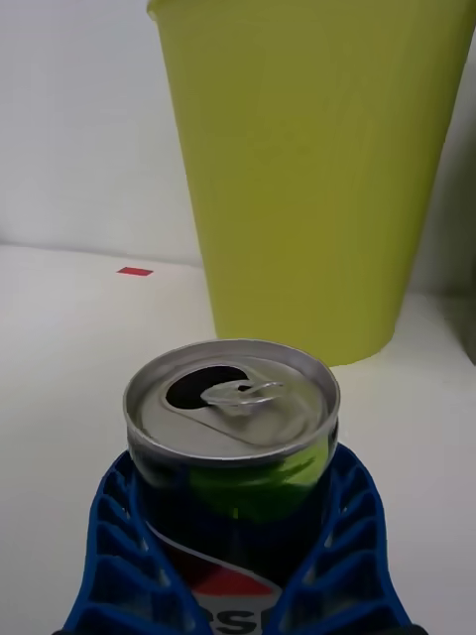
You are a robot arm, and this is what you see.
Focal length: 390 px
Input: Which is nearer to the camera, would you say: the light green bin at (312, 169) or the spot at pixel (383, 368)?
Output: The light green bin at (312, 169).
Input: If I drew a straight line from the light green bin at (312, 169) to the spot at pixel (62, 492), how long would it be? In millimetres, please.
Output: Roughly 215 mm.
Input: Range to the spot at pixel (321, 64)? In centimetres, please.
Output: Roughly 18.2 cm.
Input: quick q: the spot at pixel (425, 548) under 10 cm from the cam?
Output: No.
